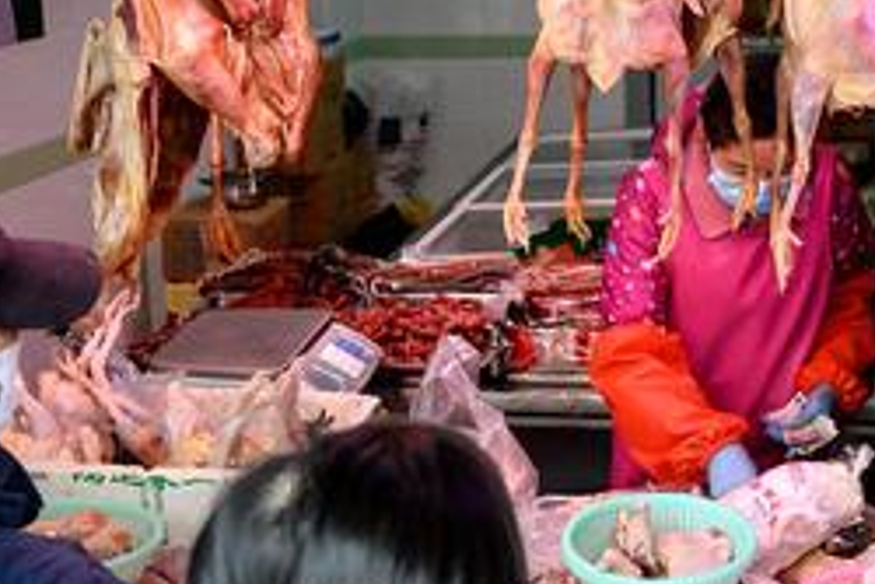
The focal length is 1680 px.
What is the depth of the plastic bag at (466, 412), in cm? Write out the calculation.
Edges: (416, 385), (537, 494)
Real size ≈ 35.2 cm
Size in the image = √((537 − 416)² + (494 − 385)²) = 163 px
Depth = focal length × real size ÷ size in the image = 1680 × 35.2 ÷ 163 = 362.8 cm
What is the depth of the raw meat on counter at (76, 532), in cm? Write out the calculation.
Edges: (38, 519), (125, 553)
Real size ≈ 16.5 cm
Size in the image = √((125 − 38)² + (553 − 519)²) = 93 px
Depth = focal length × real size ÷ size in the image = 1680 × 16.5 ÷ 93 = 298.1 cm
